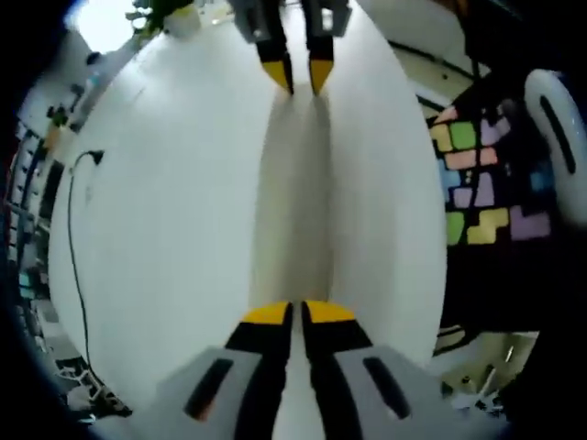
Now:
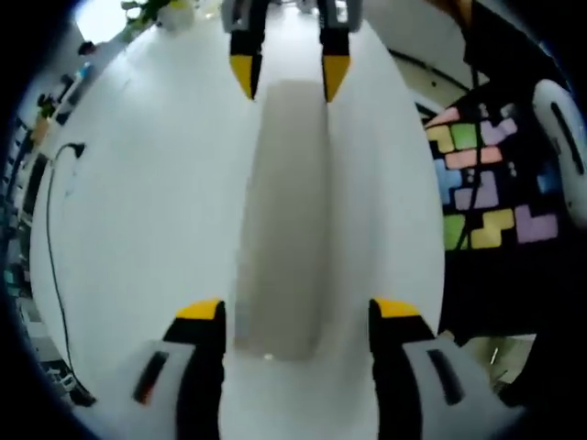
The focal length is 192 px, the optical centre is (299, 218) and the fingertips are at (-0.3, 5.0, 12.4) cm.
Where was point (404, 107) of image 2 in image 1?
[408, 104]
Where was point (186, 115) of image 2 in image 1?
[201, 119]
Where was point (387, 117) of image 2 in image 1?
[391, 115]
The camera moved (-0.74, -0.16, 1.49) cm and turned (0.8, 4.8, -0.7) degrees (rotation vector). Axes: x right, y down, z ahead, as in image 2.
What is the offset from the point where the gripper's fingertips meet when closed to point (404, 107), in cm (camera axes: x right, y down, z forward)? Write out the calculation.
Same point in image 1: (408, 104)
Lens distortion: too large to triangulate
Depth by eye ~ 18.6 cm
Right of the camera ~ 13.4 cm
Down from the camera ~ -13.9 cm
From the fingertips = (right, down, depth) - fingertips = (13.4, -13.9, 18.6) - (-0.3, 5.0, 12.4) = (13.7, -18.9, 6.2) cm
Is that point where the fingertips would close? no
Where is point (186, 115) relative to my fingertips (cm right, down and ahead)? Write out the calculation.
Same point in image 1: (201, 119)
Lens distortion: too large to triangulate
Depth by eye ~ 17.5 cm
Right of the camera ~ -13.3 cm
Down from the camera ~ -12.1 cm
From the fingertips = (right, down, depth) - fingertips = (-13.3, -12.1, 17.5) - (-0.3, 5.0, 12.4) = (-13.0, -17.1, 5.1) cm
Is that point where the fingertips would close? no
